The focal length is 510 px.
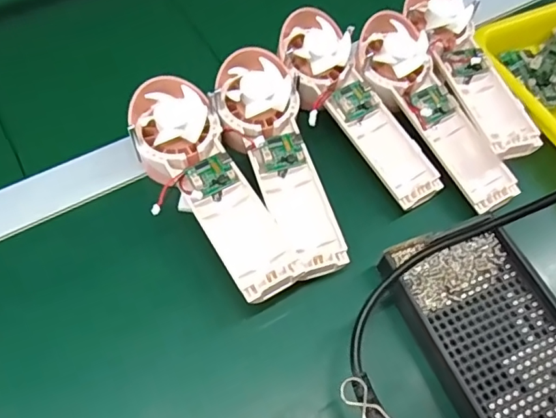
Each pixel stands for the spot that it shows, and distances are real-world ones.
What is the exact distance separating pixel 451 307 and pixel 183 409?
18.3 cm

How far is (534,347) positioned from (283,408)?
0.537 feet

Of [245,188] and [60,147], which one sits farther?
[60,147]

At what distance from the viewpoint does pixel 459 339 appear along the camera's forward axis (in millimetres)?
324

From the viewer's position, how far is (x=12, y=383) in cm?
31.9

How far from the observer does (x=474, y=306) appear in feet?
1.099

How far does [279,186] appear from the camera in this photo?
1.196 feet

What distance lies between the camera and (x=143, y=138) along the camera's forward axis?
0.367 metres

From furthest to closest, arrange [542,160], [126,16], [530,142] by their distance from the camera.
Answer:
[126,16], [542,160], [530,142]

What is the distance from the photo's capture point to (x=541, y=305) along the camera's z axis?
13.21 inches

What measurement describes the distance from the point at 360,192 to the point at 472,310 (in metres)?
0.114

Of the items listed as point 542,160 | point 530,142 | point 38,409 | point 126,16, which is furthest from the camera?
point 126,16

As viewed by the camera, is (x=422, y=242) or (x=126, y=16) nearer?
(x=422, y=242)

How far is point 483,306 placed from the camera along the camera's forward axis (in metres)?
0.335

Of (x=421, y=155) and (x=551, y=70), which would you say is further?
(x=551, y=70)

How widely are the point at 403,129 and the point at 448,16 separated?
11.1cm

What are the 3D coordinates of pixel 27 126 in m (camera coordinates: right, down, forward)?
(-0.215, -0.071, 0.439)

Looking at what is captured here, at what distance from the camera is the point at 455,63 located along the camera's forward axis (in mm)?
413

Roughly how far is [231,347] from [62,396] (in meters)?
0.108

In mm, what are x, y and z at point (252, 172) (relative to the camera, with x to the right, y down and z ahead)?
(-18, -26, 362)

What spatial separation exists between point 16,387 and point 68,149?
0.213 meters

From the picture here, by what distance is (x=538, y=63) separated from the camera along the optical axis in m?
0.440

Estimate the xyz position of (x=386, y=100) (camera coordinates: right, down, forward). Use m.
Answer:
(0.087, -0.086, 0.406)
